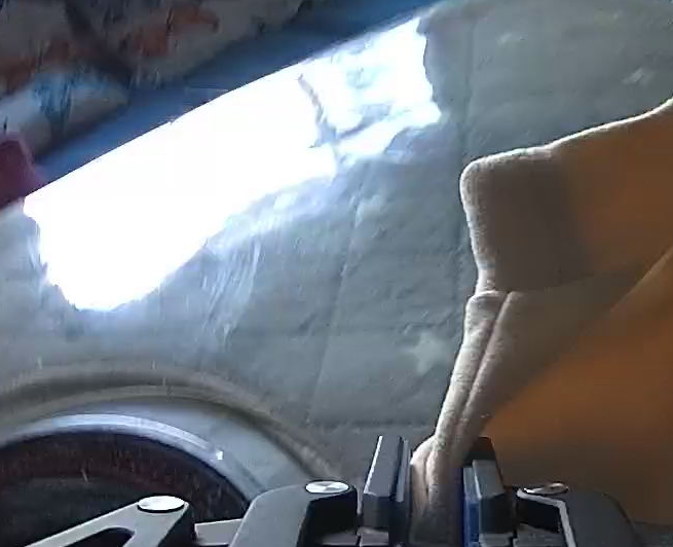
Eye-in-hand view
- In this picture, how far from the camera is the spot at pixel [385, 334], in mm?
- ~307mm
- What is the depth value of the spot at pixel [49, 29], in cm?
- ~159.0cm
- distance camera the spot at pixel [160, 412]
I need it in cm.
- ~30.6cm
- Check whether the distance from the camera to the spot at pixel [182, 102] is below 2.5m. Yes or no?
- yes
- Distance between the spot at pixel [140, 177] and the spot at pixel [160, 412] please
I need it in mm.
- ~218mm
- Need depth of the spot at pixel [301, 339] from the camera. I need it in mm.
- ~318mm
